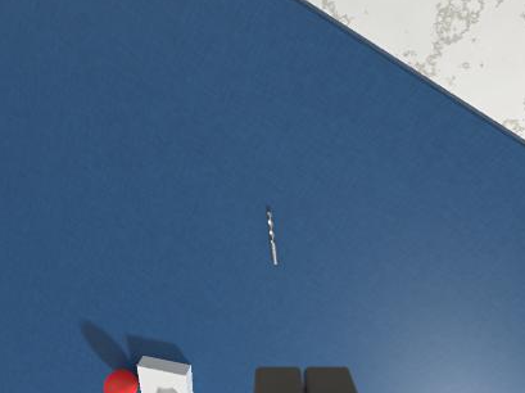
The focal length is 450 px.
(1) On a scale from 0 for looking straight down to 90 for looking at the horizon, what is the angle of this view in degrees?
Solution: 28°.
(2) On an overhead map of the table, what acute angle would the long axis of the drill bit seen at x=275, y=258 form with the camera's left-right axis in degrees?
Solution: 83°.
